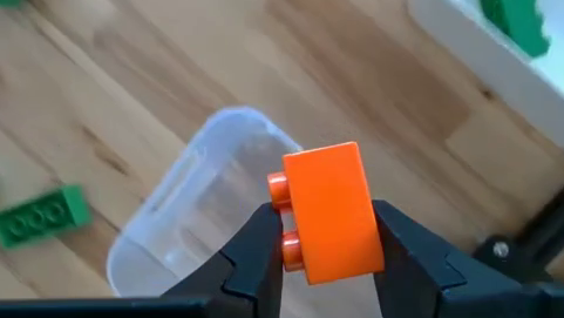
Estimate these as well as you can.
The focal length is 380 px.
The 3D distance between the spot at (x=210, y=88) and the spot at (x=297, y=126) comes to 7 centimeters.
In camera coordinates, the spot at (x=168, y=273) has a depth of 31 centimeters.
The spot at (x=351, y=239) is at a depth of 9 centimeters.
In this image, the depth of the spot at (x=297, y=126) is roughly 29 centimeters.
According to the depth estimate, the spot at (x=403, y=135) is 29 centimeters from the camera.
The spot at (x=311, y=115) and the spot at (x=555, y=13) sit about 19 centimeters from each other.
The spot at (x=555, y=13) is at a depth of 27 centimeters.
